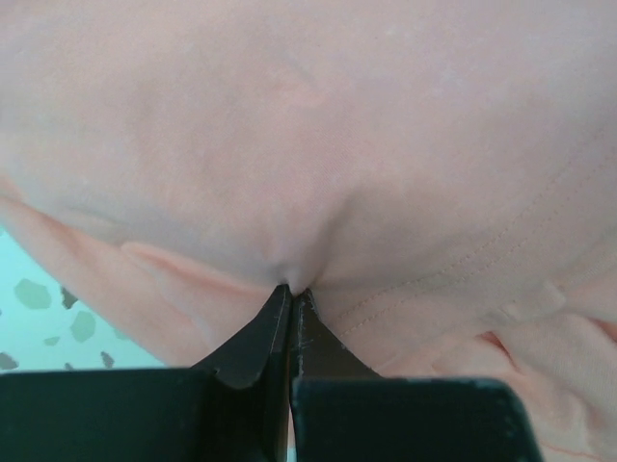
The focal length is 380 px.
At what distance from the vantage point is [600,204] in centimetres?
12.2

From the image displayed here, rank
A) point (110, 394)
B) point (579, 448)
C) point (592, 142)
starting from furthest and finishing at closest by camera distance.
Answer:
point (579, 448) > point (592, 142) > point (110, 394)

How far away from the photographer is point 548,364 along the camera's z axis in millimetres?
137

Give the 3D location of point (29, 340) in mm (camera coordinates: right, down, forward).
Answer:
(-138, 51, 180)

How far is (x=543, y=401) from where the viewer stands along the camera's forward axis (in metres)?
0.141

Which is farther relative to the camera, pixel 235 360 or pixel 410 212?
pixel 410 212

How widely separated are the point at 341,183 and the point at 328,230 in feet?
0.057

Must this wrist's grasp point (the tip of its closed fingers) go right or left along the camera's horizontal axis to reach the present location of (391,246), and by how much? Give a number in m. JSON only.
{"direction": "right", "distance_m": 0.035}

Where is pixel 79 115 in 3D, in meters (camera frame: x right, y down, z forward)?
(-0.091, -0.046, 0.144)

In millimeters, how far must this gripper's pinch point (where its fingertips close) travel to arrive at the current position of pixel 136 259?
67

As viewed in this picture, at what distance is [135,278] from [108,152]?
5.2 cm

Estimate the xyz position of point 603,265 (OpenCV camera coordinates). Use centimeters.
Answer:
(9.9, 1.1, 12.7)

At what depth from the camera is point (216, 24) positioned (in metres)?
0.138

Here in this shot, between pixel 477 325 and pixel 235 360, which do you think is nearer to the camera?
pixel 235 360

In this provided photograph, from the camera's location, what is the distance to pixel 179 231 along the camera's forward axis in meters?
0.143

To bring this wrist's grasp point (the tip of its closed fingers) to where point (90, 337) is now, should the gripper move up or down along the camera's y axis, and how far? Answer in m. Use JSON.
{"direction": "down", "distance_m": 0.025}

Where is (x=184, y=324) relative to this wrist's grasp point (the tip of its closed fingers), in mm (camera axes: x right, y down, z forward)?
(-45, 13, 6)

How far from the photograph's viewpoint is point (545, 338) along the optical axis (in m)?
0.136

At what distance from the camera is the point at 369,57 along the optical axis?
133 mm

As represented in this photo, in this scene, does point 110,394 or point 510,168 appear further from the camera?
point 510,168

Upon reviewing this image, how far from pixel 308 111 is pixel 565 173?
0.295 feet

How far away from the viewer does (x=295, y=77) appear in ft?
0.451

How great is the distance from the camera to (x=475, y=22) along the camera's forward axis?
0.127 m

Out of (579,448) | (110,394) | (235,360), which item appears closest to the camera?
(110,394)

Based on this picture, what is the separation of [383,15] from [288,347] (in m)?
0.116

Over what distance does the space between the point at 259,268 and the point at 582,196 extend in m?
0.114

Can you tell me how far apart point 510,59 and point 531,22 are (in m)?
0.014
